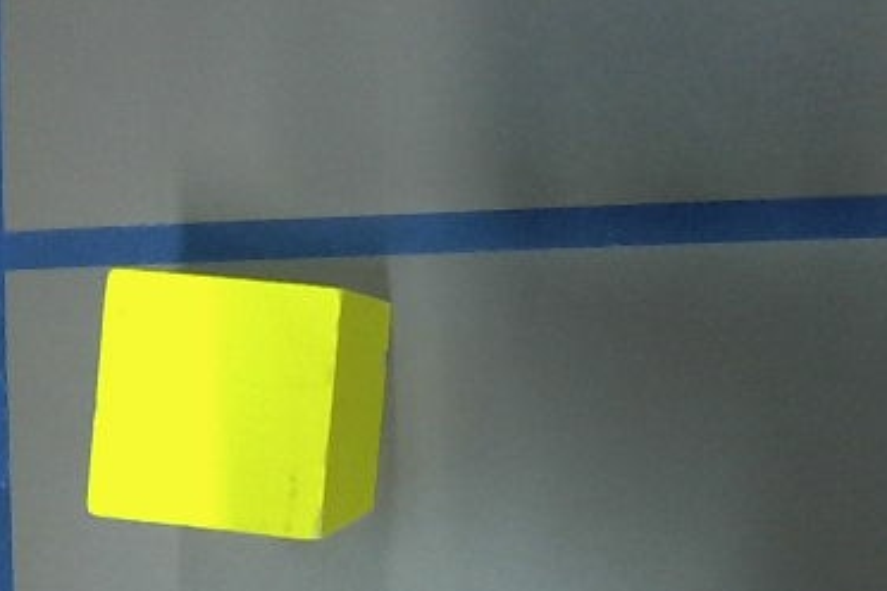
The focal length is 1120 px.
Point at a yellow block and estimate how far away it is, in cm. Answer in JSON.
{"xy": [242, 389], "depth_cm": 23.2}
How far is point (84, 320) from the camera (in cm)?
29.1
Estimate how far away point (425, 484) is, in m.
0.284
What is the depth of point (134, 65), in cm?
28.7
